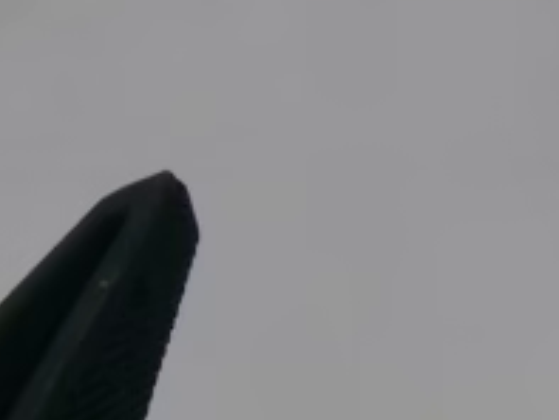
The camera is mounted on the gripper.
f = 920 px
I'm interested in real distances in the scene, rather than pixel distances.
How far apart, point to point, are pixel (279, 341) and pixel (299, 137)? 10.6 centimetres
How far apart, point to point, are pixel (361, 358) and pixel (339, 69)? 16.3 centimetres
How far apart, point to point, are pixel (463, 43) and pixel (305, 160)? 10.5 centimetres
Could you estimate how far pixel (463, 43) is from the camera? 40.7 centimetres
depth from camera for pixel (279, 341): 28.6 centimetres
